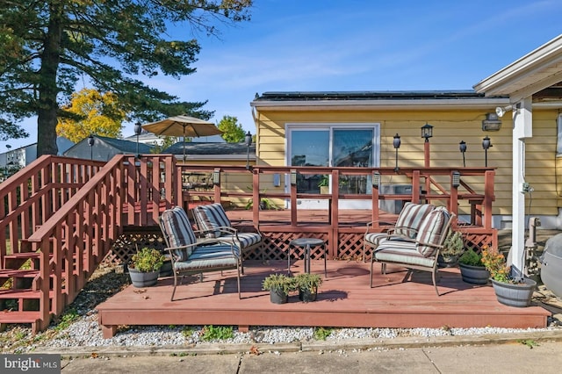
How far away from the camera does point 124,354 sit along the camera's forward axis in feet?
9.59

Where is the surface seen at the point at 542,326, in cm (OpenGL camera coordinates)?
(253, -135, -318)

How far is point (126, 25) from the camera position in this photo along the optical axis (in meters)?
9.67

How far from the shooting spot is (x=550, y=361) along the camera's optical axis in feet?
8.85

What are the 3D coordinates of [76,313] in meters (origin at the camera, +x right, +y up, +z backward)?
(-2.26, -1.40, -3.64)

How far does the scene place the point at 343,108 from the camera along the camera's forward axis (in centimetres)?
762

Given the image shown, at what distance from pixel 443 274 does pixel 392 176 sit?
3.76m

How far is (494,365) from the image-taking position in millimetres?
2654

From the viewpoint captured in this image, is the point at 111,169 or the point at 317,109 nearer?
the point at 111,169

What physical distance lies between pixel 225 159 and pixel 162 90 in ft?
13.8

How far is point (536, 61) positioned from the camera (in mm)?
3400

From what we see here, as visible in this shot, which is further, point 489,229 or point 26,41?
point 26,41

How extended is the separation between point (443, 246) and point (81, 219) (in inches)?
164

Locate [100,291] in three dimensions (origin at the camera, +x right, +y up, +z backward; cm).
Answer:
(-241, -140, -439)

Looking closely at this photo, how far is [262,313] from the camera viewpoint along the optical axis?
3197mm

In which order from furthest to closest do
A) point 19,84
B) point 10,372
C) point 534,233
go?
1. point 19,84
2. point 534,233
3. point 10,372

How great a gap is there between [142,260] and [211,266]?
0.99 meters

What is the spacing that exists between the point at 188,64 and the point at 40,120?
497 cm

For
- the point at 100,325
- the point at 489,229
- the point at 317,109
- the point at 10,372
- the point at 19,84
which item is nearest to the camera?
the point at 10,372

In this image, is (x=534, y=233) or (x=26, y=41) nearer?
(x=534, y=233)

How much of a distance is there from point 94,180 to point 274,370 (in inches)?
123

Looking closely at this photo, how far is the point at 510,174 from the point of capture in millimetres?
7922

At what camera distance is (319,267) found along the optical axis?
4727mm
